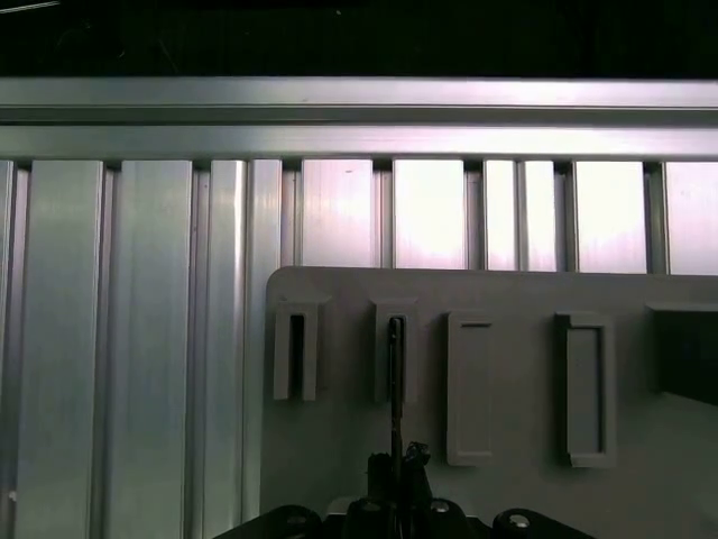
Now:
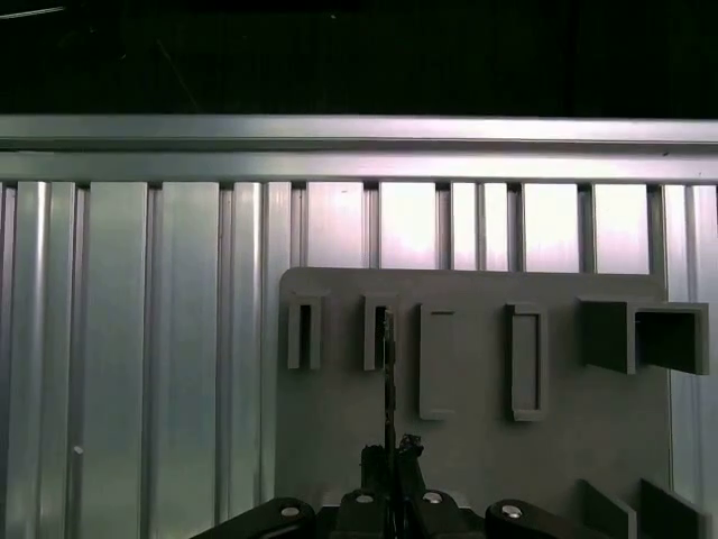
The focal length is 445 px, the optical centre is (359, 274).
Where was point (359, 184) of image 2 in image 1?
[368, 163]
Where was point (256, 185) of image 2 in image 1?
[239, 164]
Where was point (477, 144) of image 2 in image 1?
[516, 112]
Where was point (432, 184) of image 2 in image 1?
[460, 163]
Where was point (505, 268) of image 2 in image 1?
[552, 269]
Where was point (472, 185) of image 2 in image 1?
[510, 164]
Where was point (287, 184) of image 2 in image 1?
[278, 163]
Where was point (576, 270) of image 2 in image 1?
[643, 270]
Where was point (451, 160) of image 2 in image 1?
[484, 132]
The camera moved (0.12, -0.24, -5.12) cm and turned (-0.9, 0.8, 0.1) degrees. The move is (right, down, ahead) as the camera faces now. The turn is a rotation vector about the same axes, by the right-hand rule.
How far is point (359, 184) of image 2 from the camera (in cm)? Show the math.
Match in image 1: (368, 163)
Lens distortion: small
Without the rotation = (368, 163) rotated by (0.9, -0.8, -0.1) degrees = (362, 156)
Shift in y = 156 − 184 = -28 px
Pixels from centre = 156 − 274 = -118 px
Depth = (focal length × move down − pixels from centre × move ahead) ÷ shift = (445 × (-0.24) − (-118) × (-5.12)) ÷ (-28) = (-106.8 − 604.16) ÷ (-28) = -710.96 ÷ (-28) = 25.4 cm
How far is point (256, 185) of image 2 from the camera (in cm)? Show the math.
Match in image 1: (239, 164)
Lens distortion: small
Without the rotation = (239, 164) rotated by (0.9, -0.8, -0.1) degrees = (232, 156)
Shift in y = 156 − 185 = -29 px
Pixels from centre = 156 − 274 = -118 px
Depth = (focal length × move down − pixels from centre × move ahead) ÷ shift = (445 × (-0.24) − (-118) × (-5.12)) ÷ (-29) = (-106.8 − 604.16) ÷ (-29) = -710.96 ÷ (-29) = 24.5 cm
